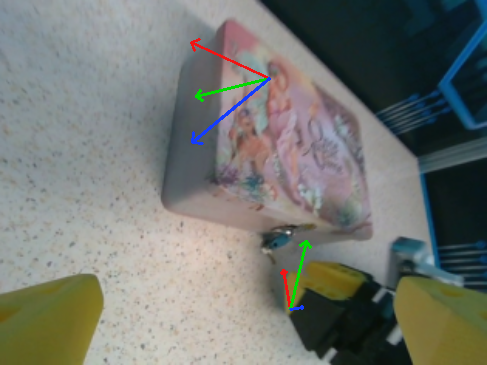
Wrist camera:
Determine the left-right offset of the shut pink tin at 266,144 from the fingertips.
Right by 16 mm.
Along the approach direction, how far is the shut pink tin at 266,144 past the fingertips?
185 mm.
